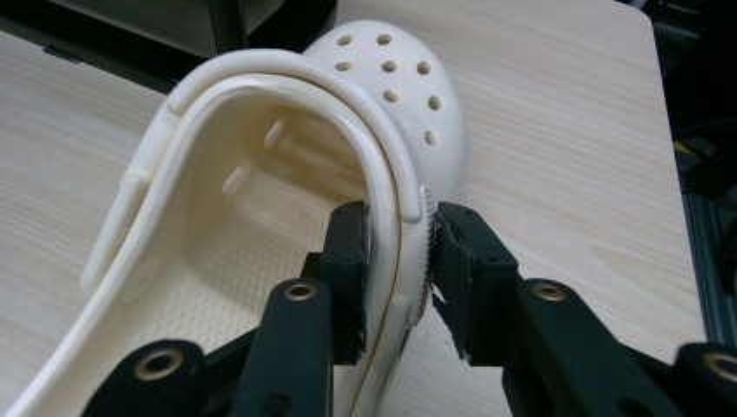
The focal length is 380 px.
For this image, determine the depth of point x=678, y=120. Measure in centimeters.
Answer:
Roughly 113 cm from the viewpoint.
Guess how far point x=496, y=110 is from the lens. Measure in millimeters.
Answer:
Depth: 268 mm.
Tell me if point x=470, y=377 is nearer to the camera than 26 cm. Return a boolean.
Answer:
true
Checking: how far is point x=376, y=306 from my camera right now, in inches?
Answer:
The depth is 4 in.
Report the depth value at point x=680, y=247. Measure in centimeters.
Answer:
I'd say 22 cm.
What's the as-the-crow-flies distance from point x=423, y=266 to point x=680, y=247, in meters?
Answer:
Close to 0.21 m.
